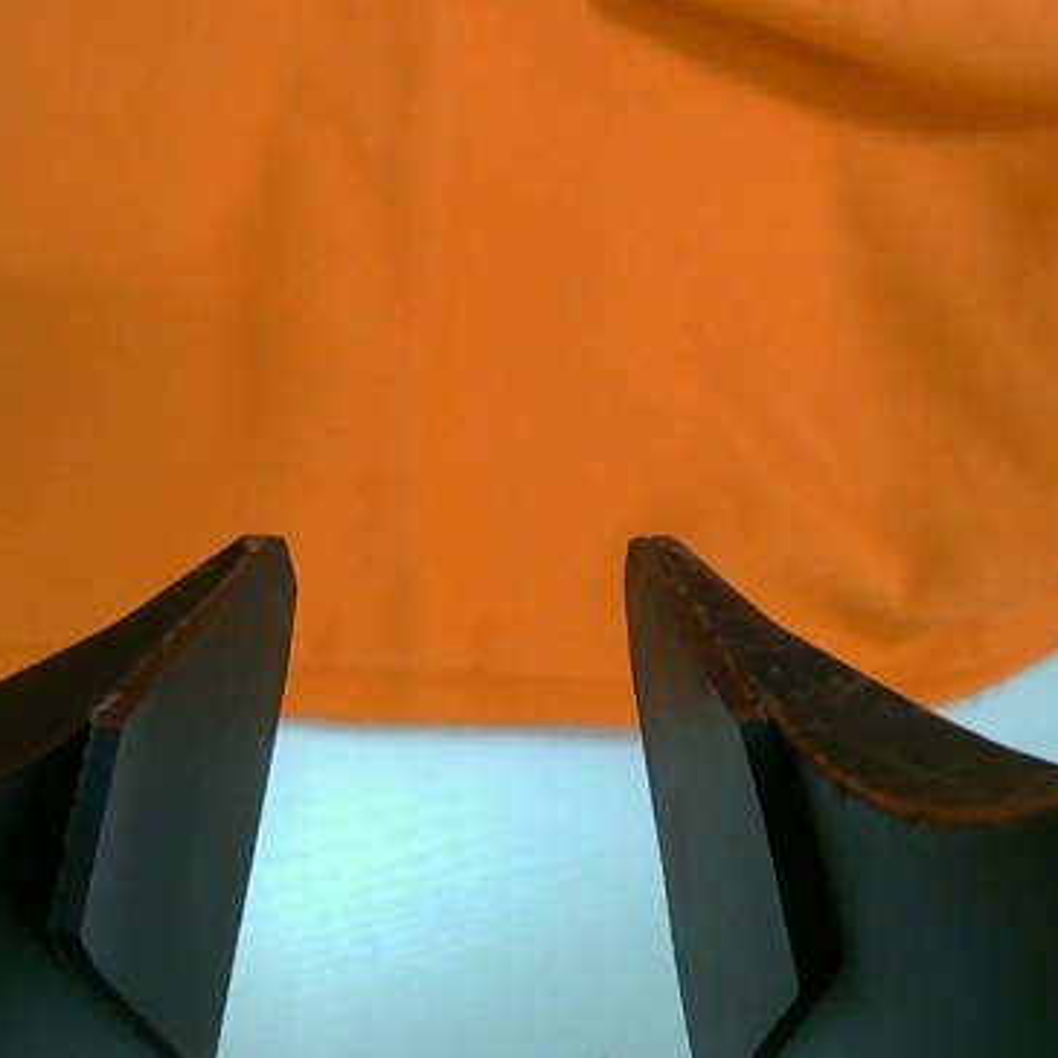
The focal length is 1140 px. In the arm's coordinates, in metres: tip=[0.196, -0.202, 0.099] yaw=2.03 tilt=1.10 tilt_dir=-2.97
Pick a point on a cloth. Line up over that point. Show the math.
Cloth: at (460, 155)
Spot straight below the gripper: (250, 568)
Error right in the image ≈ 0.045 m
Error up in the image ≈ 0.094 m
Image right, in the arm's axes = (cos(yaw), sin(yaw)) = (cos(2.03), sin(2.03)) = (-0.443, 0.896)
Image up, in the arm's axes = (-sin(yaw), cos(yaw)) = (-0.896, -0.443)
Move = error right × image right + error up × image up = 0.045 × (-0.443, 0.896) + 0.094 × (-0.896, -0.443) = (-0.104, -0.001) m
Goal = tip + move = (0.196, -0.202) + (-0.104, -0.001) = (0.092, -0.203) m
Length of the move = √((-0.104)² + (-0.001)²) = 0.104 m
Lined up to begin with (within 0.02 m)? 0.104 ≥ 0.02, so no
